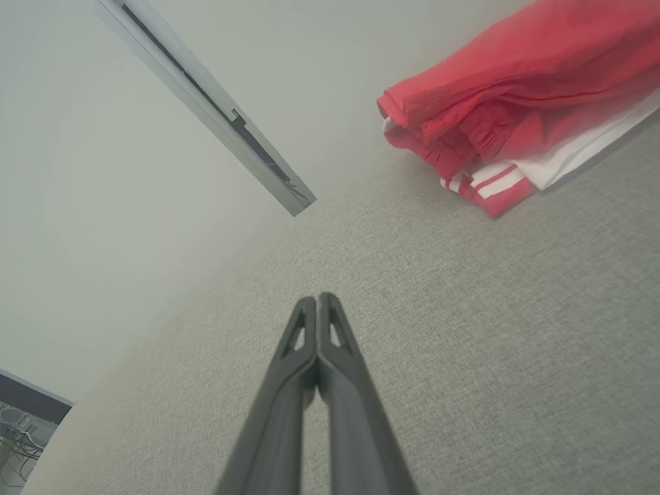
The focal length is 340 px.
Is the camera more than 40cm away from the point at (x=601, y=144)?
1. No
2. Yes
1. No
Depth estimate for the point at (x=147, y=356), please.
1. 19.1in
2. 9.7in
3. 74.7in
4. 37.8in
1. 19.1in
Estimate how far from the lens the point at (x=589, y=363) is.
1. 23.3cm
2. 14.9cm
2. 14.9cm
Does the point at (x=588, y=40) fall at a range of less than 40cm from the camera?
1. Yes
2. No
1. Yes
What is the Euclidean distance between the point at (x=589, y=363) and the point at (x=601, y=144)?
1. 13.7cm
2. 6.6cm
1. 13.7cm
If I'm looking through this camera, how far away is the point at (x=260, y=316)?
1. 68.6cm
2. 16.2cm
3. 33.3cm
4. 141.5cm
3. 33.3cm
